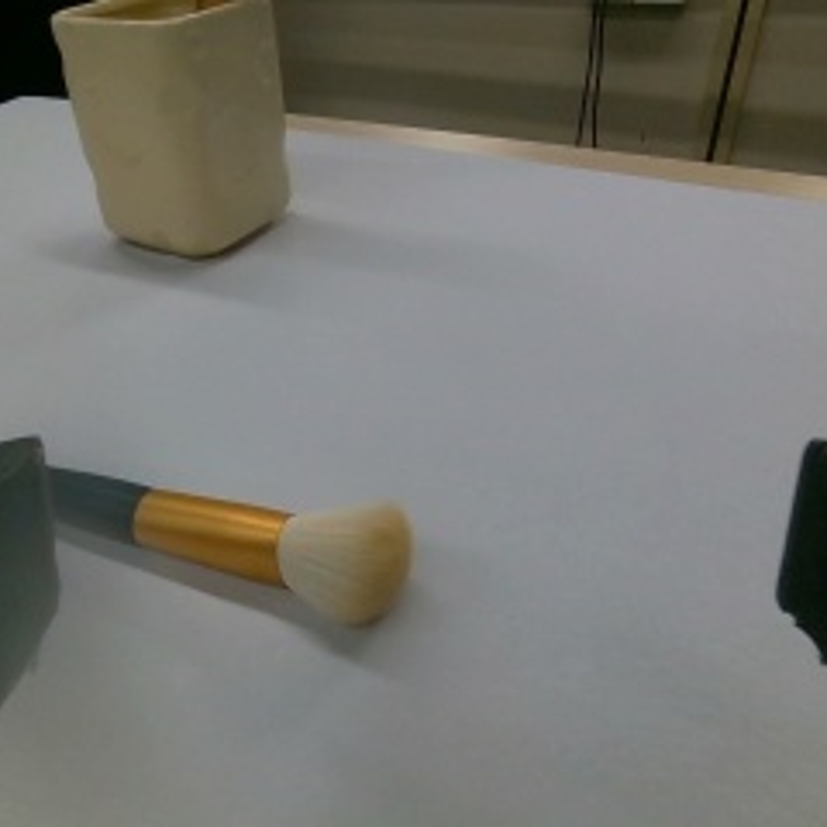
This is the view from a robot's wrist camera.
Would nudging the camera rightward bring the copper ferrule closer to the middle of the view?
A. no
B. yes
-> A
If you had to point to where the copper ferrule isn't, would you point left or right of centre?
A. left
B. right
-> B
